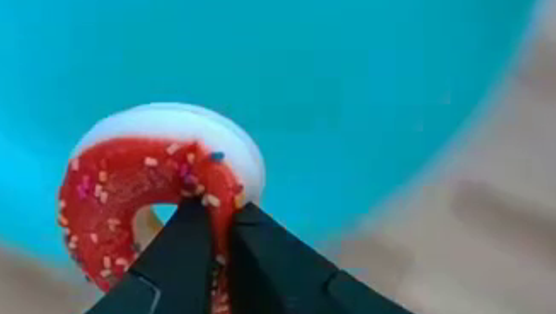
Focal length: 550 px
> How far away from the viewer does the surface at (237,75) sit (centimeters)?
15.9
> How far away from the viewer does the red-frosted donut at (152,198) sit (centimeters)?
10.2
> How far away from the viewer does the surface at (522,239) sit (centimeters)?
17.4
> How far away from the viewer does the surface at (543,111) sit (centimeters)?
16.3
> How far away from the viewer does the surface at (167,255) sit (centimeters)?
7.8
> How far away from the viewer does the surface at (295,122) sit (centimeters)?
16.3
